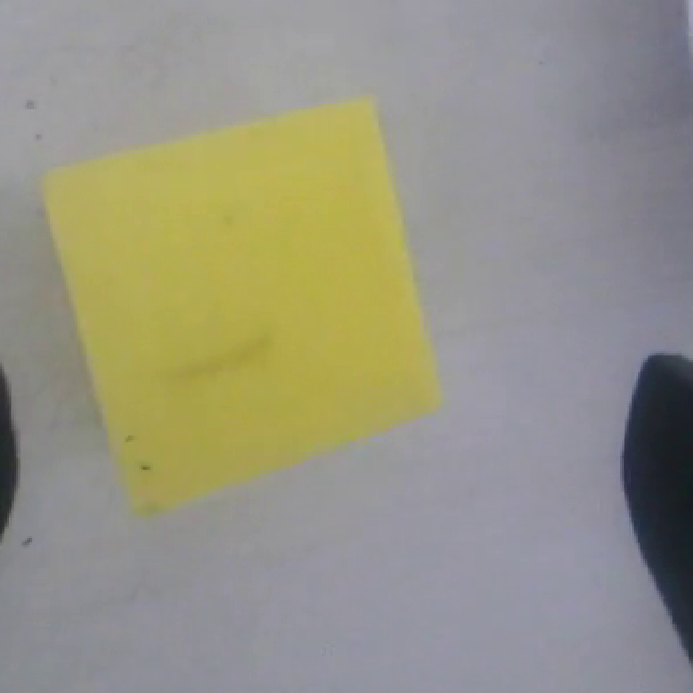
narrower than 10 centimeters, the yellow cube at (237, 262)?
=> Yep
